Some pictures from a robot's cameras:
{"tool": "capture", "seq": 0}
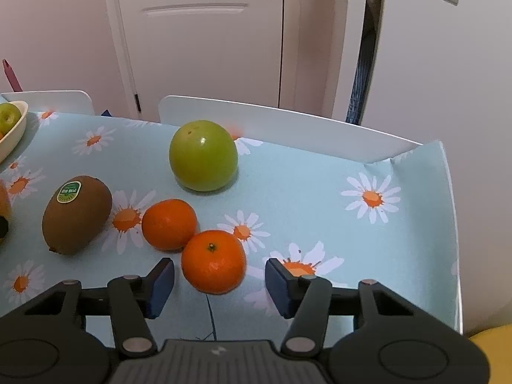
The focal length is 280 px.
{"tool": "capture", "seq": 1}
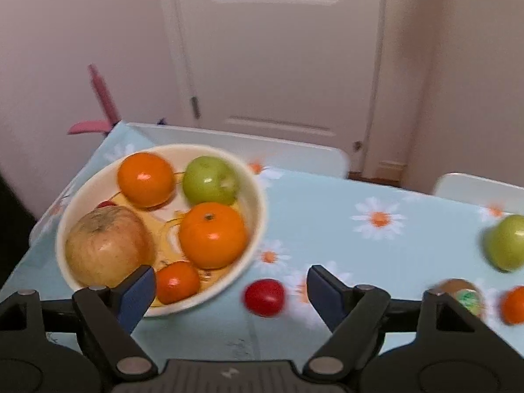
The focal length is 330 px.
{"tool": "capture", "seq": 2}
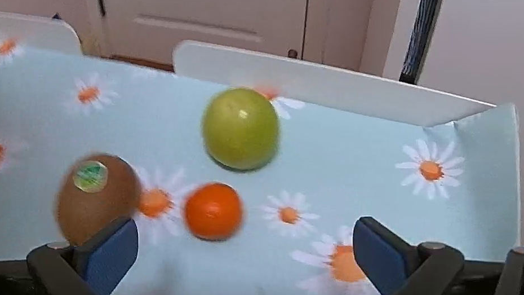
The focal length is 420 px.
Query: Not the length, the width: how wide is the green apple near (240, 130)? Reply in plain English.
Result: Maybe 2.1 inches.
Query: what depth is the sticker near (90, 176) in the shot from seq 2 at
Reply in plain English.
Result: 9.6 inches.
